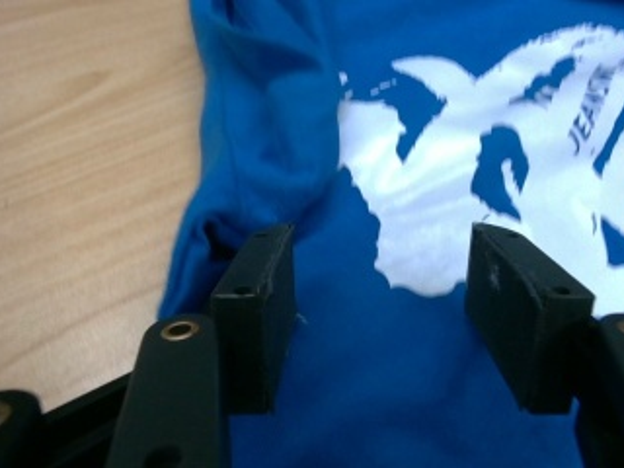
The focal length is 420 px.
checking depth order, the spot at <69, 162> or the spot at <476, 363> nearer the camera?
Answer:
spot at <476, 363>
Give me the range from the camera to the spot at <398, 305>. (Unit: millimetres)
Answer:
112
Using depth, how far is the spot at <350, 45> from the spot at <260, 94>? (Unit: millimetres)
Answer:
54
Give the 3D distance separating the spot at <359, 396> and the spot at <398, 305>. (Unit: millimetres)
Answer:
26
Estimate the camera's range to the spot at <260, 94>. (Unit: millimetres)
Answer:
136
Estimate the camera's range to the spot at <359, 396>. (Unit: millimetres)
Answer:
100
